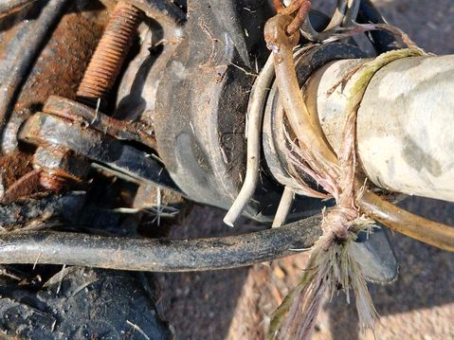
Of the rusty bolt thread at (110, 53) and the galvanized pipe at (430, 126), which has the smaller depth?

It looks like the galvanized pipe is nearer.

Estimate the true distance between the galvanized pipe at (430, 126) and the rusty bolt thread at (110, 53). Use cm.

Best guess: 9.1 cm.

